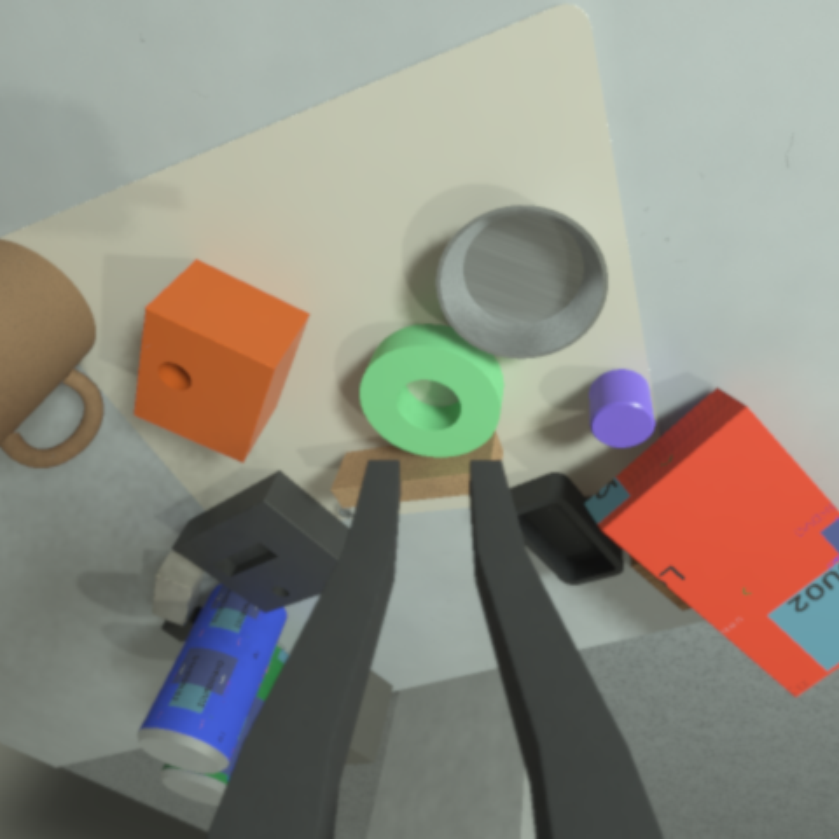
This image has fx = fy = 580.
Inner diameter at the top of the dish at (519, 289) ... 6.4 centimeters
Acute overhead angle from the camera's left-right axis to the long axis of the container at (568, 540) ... 50°
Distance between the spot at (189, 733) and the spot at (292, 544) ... 14.6 centimeters
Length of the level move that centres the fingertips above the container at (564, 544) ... 18.7 centimeters
